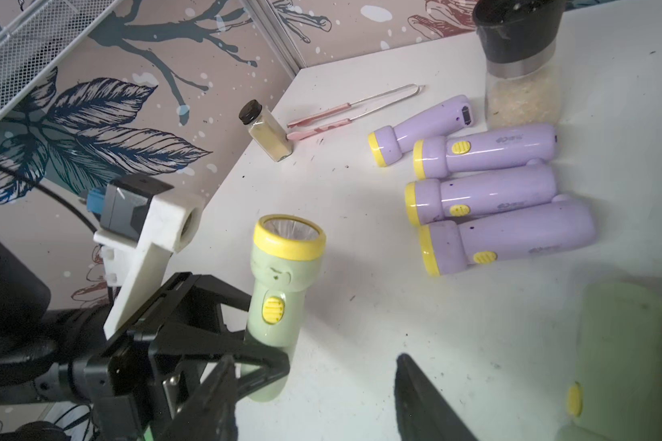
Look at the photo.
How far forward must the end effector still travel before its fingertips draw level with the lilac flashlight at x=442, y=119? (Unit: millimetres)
269 mm.
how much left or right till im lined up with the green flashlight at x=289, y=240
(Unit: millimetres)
Left: 16 mm.
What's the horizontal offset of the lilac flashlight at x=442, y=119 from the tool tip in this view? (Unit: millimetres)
Right: 147 mm.
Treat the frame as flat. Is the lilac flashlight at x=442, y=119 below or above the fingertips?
Above.
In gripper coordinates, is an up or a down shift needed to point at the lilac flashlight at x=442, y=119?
Up.
